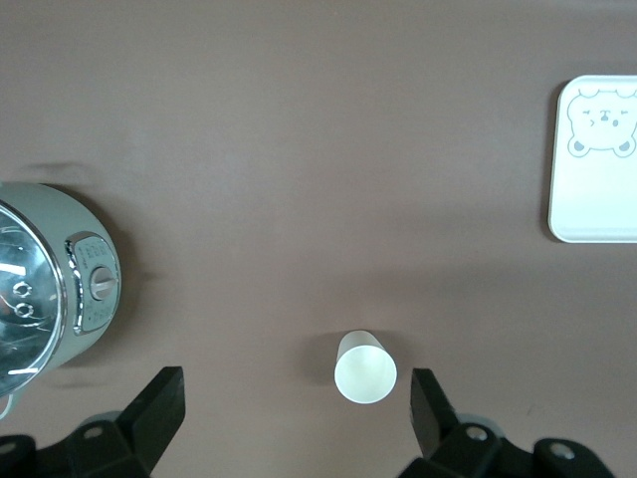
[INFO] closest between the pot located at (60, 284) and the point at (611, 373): the pot located at (60, 284)
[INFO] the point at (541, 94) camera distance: 20.3 in
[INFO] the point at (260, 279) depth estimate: 21.6 in
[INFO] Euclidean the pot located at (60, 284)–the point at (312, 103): 14.6 in
